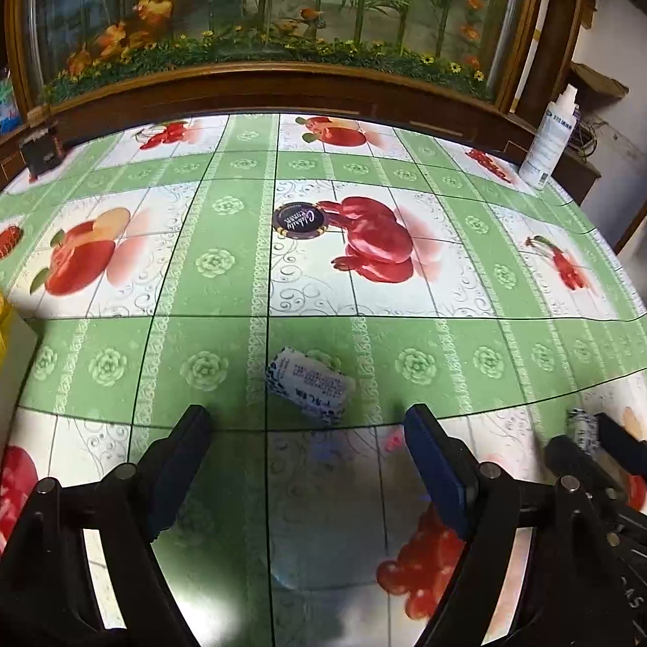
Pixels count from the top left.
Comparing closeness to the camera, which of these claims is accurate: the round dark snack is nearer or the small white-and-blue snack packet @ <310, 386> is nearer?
the small white-and-blue snack packet is nearer
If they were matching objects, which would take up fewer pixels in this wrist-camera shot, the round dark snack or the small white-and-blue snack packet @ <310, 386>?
the round dark snack
